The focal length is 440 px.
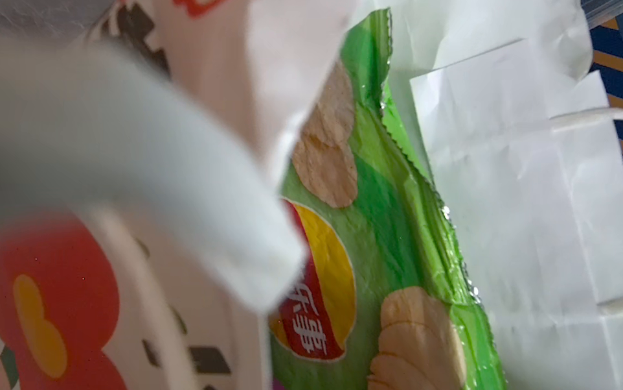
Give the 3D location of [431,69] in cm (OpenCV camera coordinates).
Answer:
(5.0, -5.1, 19.4)

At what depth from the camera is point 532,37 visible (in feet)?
0.63

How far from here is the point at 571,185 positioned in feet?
0.62

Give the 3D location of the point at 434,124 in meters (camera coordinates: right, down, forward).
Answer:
(0.052, -0.029, 0.196)

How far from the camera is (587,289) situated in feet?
0.63

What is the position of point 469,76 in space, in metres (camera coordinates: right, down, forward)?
(0.066, -0.048, 0.195)

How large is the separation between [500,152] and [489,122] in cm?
1.3

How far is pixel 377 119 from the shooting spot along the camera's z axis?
0.638 feet

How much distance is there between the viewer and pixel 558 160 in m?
0.19

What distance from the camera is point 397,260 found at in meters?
0.19

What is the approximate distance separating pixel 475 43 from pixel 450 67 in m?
0.01

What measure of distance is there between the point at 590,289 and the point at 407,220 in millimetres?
74

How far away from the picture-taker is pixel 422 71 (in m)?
0.19

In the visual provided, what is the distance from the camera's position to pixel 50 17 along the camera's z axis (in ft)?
1.03

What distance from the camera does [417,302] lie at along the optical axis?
0.19 m
